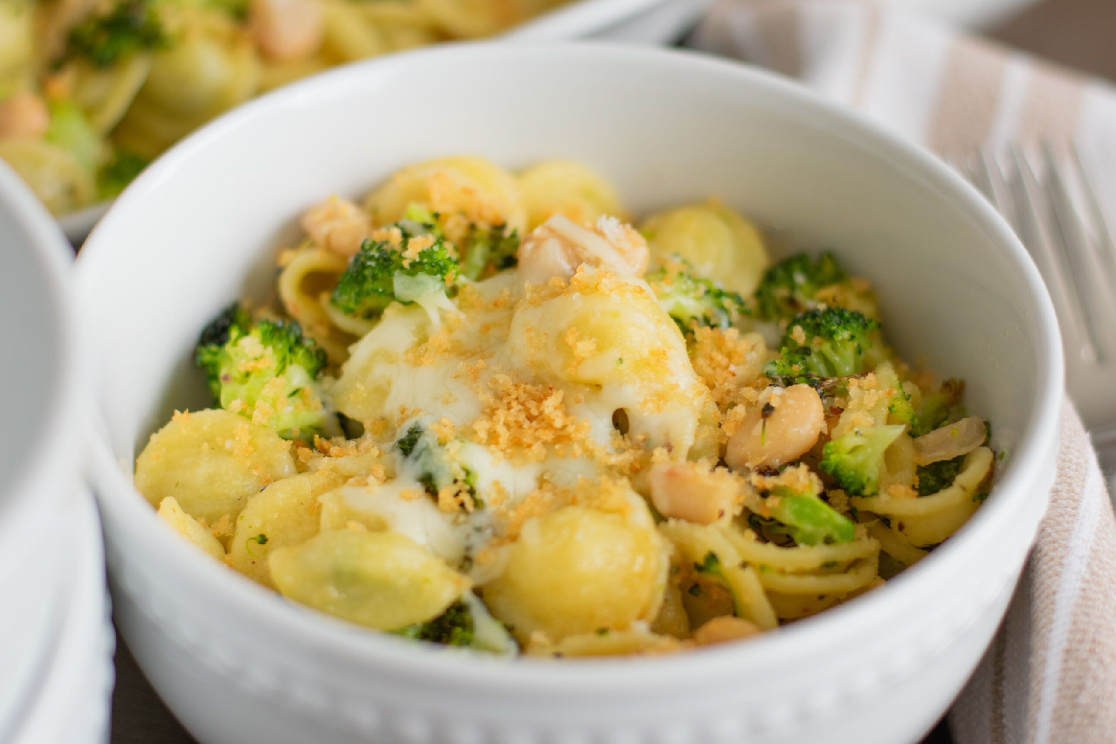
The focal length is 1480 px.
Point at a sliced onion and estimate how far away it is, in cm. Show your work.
Position in the image: (950, 441)
Edge pixels: (914, 455), (983, 427)
Span in the image = sqrt((983 - 914)^2 + (455 - 427)^2) = 74 px
True span ≈ 1.2 cm
Distance = focal length * true span / span in the image = 1480 * 1.2 / 74 = 24.0 cm
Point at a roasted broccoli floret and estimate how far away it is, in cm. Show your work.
Position in the image: (263, 370)
Edge pixels: (210, 324), (324, 424)
Span in the image = sqrt((324 - 210)^2 + (424 - 324)^2) = 152 px
True span ≈ 2.5 cm
Distance = focal length * true span / span in the image = 1480 * 2.5 / 152 = 24.3 cm
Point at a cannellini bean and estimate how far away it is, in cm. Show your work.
Position in the image: (580, 249)
Edge pixels: (519, 252), (646, 246)
Span in the image = sqrt((646 - 519)^2 + (252 - 246)^2) = 127 px
True span ≈ 2.1 cm
Distance = focal length * true span / span in the image = 1480 * 2.1 / 127 = 24.5 cm
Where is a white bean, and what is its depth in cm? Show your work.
Position in the image: (778, 429)
Edge pixels: (728, 463), (820, 401)
Span in the image = sqrt((820 - 728)^2 + (463 - 401)^2) = 111 px
True span ≈ 1.7 cm
Distance = focal length * true span / span in the image = 1480 * 1.7 / 111 = 22.7 cm
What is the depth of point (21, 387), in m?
0.176
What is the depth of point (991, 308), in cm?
23.7
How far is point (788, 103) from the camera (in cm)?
26.7
